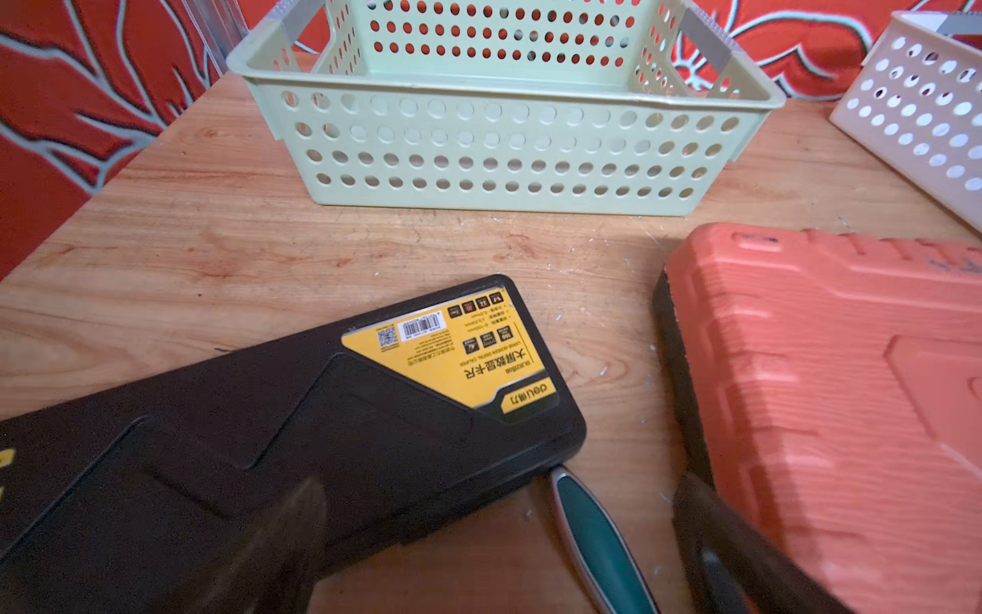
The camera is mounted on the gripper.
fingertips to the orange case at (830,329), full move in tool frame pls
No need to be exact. Right: 5 inches, up: 1 inch, forward: 2 inches
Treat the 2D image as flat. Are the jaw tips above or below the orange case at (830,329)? Below
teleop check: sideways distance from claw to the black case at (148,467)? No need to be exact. Left: 5 inches
